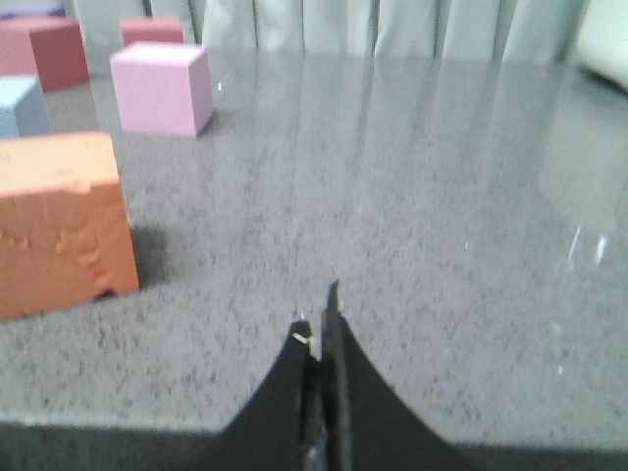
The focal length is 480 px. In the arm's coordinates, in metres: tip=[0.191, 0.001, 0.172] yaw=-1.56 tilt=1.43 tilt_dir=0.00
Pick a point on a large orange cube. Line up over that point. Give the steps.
Large orange cube: at (66, 247)
Where the gripper would land: below the image
Gap right in the image ≈ -0.110 m
Gap up in the image ≈ 0.094 m
Image right, in the arm's axes = (cos(yaw), sin(yaw)) = (cos(-1.56), sin(-1.56)) = (0.011, -1.000)
Image up, in the arm's axes = (-sin(yaw), cos(yaw)) = (1.000, 0.011)
Move = gap right × image right + gap up × image up = -0.110 × (0.011, -1.000) + 0.094 × (1.000, 0.011) = (0.093, 0.111) m
Target = tip + move = (0.191, 0.001) + (0.093, 0.111) = (0.284, 0.112) m
Length of the move = √(0.093² + 0.111²) = 0.145 m
Lined up already (within 0.02 m)? 0.145 ≥ 0.02, so no
